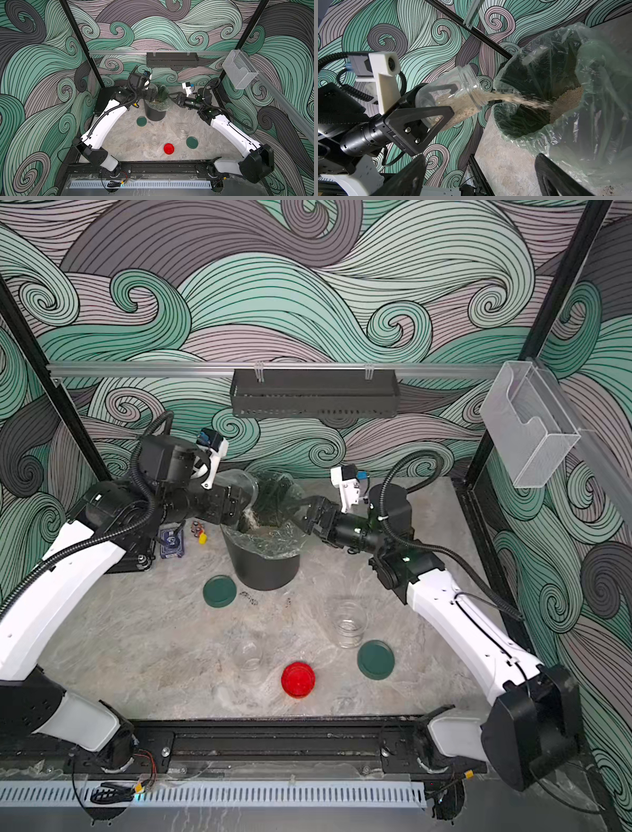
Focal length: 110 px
end effector to the jar @ (x=467, y=85) axial: 0.087 m
in-plane offset from the tool axis to the jar @ (x=467, y=85): left by 0.016 m and up by 0.031 m
